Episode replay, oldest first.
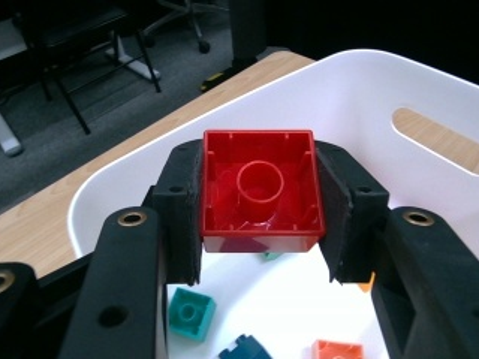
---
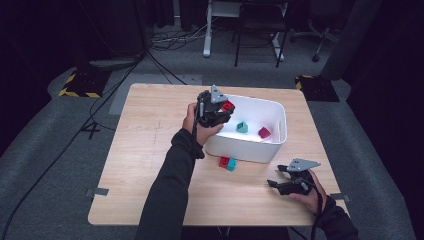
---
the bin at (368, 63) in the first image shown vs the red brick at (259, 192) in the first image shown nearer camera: the red brick
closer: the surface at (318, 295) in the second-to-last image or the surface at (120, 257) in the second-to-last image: the surface at (120, 257) in the second-to-last image
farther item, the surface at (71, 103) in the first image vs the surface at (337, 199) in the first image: the surface at (71, 103) in the first image
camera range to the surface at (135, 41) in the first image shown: 217 centimeters
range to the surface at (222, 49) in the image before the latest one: 205 centimeters
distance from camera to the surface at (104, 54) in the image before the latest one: 211 centimeters
